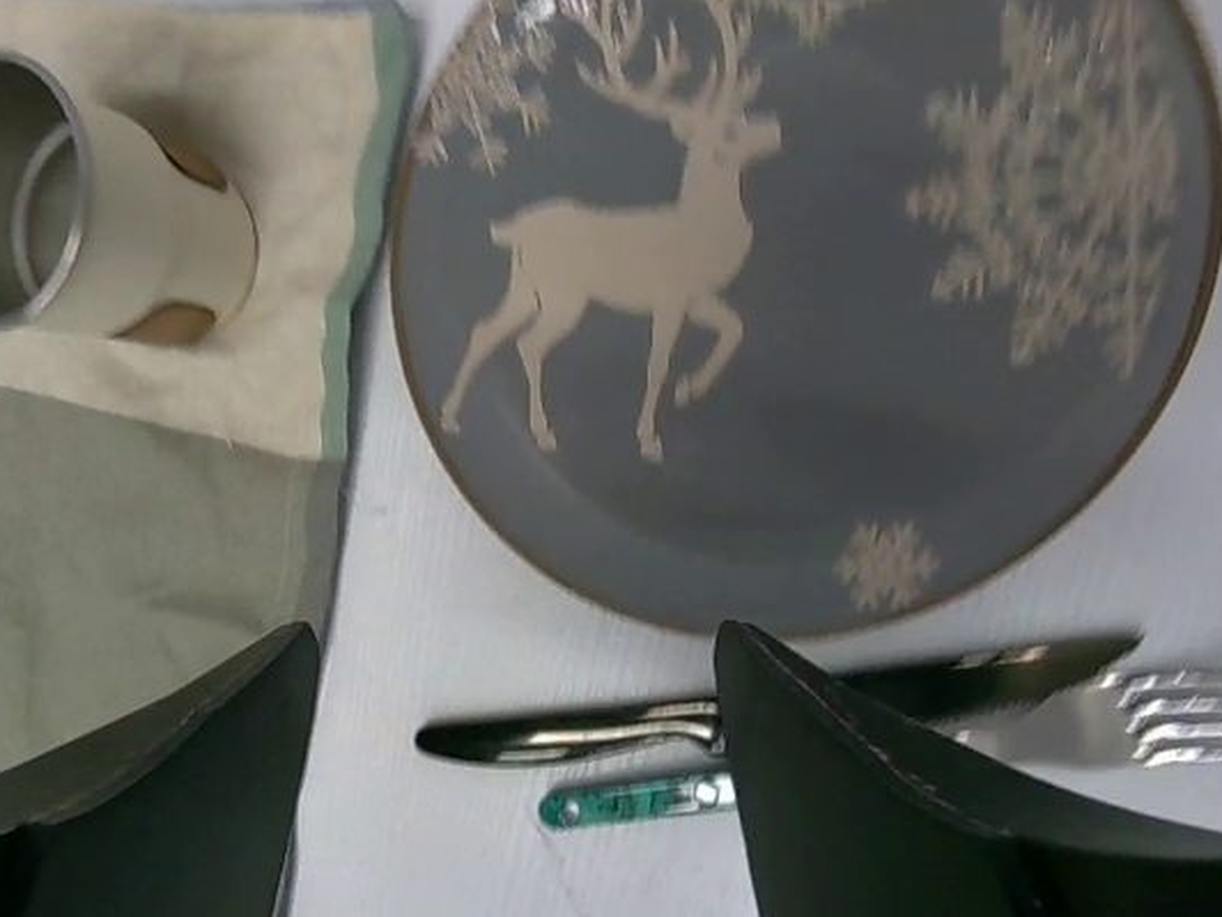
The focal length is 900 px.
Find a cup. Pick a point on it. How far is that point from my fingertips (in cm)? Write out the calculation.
Where the fingertips would meet: at (513, 648), depth ≈ 14.9 cm
Cup: at (47, 214), depth ≈ 30.5 cm
Ahead = object depth − fingertip depth = 30.5 − 14.9 = 15.6 cm
Right of the fingertips ≈ -16.1 cm
Down from the fingertips ≈ -13.0 cm
Straight-line distance = √(ahead² + right² + down²) = √(15.6² + (-16.1)² + (-13.0)²) = 25.9 cm
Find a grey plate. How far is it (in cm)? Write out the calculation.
Position in the image: (807, 283)
Edge pixels: (398, 307), (1204, 307)
Apparent size = 1204 − 398 = 806 px
Actual size ≈ 20.9 cm
Depth = focal length × actual size ÷ apparent size = 900 × 20.9 ÷ 806 = 23.3 cm
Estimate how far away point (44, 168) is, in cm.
29.5
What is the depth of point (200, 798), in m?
0.097
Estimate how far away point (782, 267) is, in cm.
25.1
